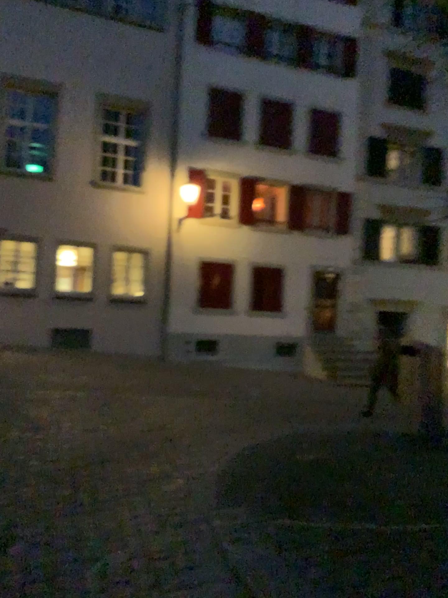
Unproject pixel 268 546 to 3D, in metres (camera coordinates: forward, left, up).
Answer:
(2.67, -0.24, -1.35)

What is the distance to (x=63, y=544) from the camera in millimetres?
2734

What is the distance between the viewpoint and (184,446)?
191 inches

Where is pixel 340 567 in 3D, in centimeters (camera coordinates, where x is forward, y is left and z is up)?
(248, -58, -136)

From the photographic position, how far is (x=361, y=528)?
9.96 ft

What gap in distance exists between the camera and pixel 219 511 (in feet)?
10.6

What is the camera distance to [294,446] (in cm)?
484

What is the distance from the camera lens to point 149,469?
4141 millimetres

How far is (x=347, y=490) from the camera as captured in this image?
3.77m

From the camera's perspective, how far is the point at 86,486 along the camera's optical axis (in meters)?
3.64

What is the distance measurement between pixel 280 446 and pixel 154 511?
179 cm

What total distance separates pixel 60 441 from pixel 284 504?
2.26 m

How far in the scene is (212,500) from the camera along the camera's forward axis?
3482 mm

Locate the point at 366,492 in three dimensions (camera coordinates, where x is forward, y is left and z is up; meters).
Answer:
(3.74, -1.07, -1.49)
